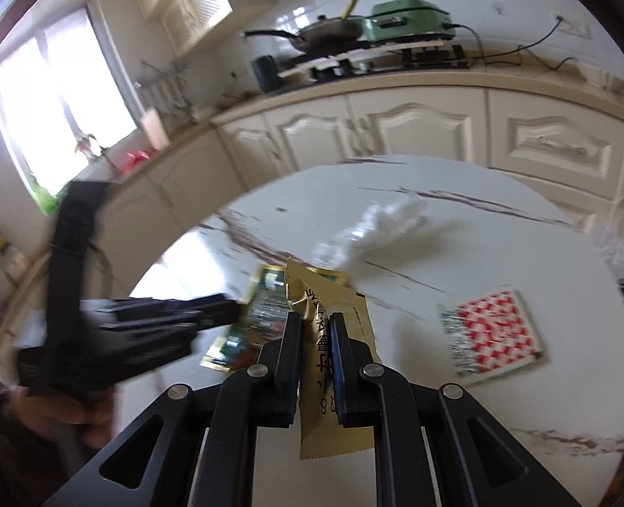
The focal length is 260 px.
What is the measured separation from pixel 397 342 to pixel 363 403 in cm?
10.0

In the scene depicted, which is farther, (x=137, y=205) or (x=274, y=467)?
(x=137, y=205)

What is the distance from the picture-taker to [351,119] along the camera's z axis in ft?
2.319

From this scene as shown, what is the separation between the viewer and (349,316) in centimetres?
12.8

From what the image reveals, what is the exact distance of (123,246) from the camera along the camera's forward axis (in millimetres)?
935

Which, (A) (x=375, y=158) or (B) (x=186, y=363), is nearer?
(B) (x=186, y=363)

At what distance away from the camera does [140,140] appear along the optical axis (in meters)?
1.237

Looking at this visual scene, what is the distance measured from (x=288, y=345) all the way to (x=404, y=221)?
0.184m

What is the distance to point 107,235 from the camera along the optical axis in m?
0.865

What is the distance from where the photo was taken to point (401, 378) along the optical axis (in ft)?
0.237

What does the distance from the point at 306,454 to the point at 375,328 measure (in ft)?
0.350

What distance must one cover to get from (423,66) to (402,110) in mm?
173

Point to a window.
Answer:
(54, 101)

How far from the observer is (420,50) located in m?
0.632

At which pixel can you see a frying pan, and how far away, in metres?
[323, 32], 0.663 metres

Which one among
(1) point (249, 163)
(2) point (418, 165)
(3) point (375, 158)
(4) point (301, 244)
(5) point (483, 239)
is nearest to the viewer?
(5) point (483, 239)

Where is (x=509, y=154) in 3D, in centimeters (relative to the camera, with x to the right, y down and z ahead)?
(49.2, -24.6, 47.2)

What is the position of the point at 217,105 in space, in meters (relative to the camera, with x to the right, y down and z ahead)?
(-0.637, -0.996, 1.459)

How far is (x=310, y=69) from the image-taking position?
2.812ft
